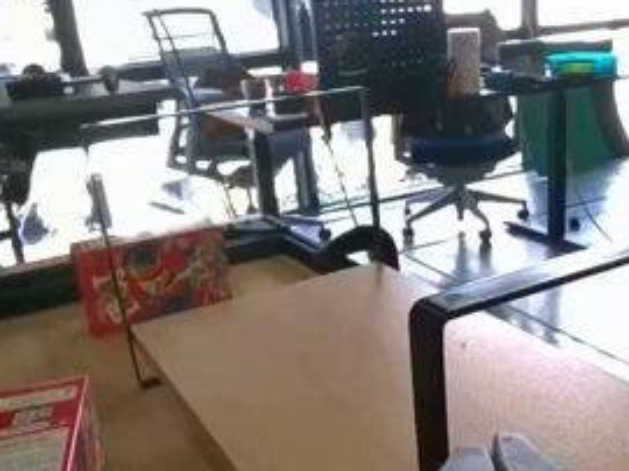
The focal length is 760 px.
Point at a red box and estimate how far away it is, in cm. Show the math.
Position in the image: (171, 264)
Edge pixels: (80, 290), (226, 261)
Apparent size = √((226 − 80)² + (290 − 261)²) = 149 px
Actual size ≈ 12.1 cm
Distance = focal length × actual size / apparent size = 760 × 12.1 / 149 = 61.7 cm
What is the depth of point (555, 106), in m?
3.387
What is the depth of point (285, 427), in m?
0.387
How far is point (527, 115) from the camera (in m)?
3.756
